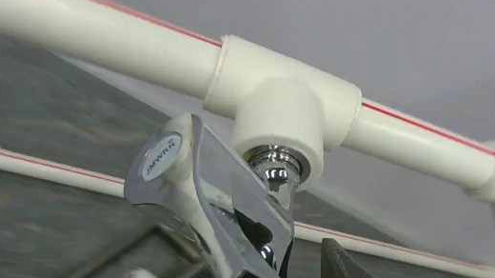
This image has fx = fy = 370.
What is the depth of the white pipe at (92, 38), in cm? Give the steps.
True span ≈ 2.3 cm
Edge pixels: (85, 60), (106, 1)
Span in pixels = √((106 - 85)² + (60 - 1)²) = 63 px
Depth = focal length × true span / span in pixels = 370 × 2.3 / 63 = 13.5 cm
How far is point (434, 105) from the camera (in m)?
0.529
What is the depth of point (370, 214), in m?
0.699
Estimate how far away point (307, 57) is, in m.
0.530
